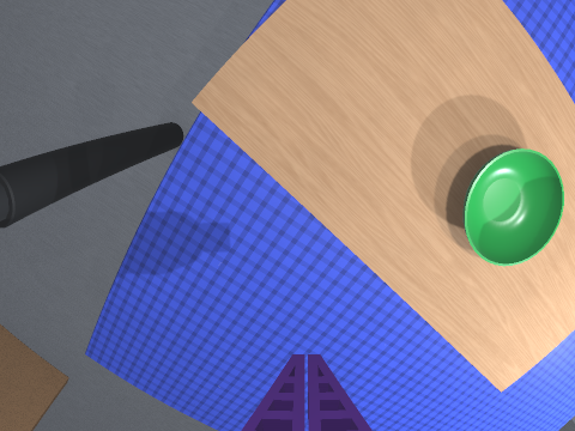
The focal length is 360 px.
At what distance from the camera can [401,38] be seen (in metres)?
0.348

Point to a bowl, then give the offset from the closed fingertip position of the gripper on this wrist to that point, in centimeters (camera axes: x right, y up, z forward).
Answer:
[513,206], offset (27.5, 6.6, 26.3)

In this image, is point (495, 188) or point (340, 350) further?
point (340, 350)

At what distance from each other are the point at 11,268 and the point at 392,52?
1821mm

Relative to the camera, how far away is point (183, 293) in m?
0.464

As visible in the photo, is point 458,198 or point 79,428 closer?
point 458,198

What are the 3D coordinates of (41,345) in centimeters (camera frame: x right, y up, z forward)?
(-129.6, -67.7, 152.1)

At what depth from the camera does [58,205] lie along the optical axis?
1.262 m

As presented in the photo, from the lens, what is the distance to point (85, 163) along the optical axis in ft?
1.992

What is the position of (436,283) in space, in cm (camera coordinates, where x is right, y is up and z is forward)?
(19.2, -8.8, 43.6)

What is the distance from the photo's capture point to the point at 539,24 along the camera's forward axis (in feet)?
1.066

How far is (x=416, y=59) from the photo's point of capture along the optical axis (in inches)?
13.94

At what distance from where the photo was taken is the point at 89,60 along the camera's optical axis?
3.546 ft

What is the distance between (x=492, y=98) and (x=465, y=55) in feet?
0.197

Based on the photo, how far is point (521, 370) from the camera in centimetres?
48.1

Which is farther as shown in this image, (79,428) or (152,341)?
(79,428)

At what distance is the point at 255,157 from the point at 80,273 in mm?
1305

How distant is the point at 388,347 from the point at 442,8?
44.0 cm
